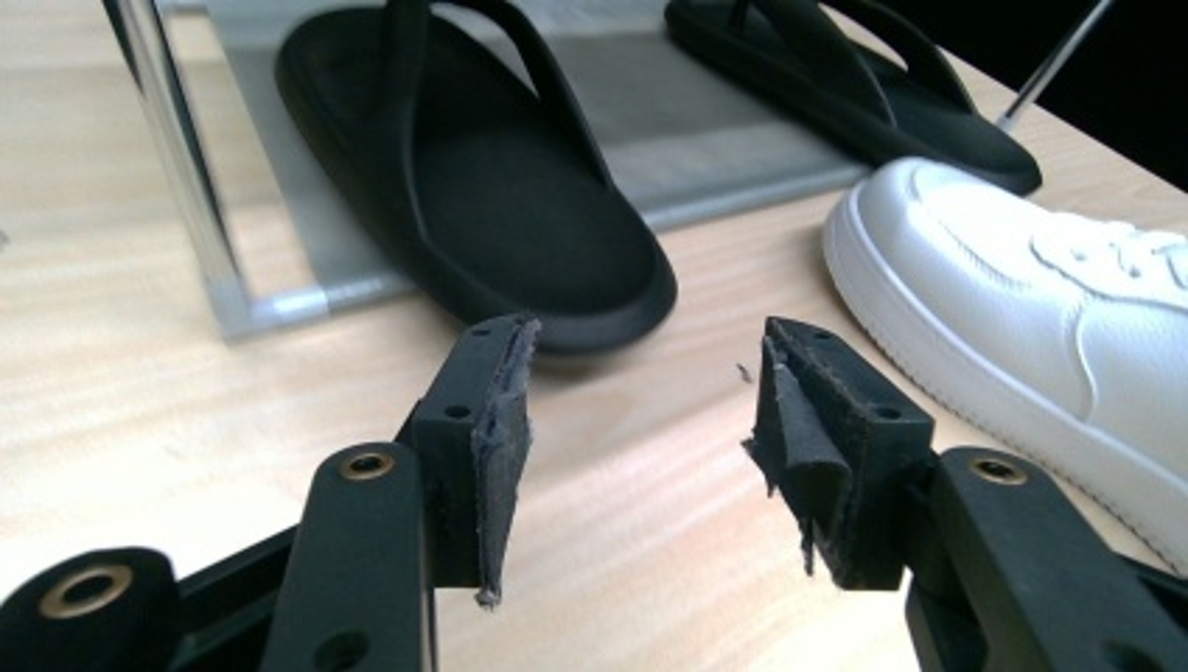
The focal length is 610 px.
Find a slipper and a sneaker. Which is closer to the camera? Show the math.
Slipper: pixel (460, 155), depth: about 24.8 cm
Sneaker: pixel (1015, 301), depth: about 22.1 cm
Depths: 22.1 < 24.8
Closer to the camera: sneaker
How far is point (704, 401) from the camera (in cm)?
23.3
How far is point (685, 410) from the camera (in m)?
0.228
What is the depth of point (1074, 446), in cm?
22.0
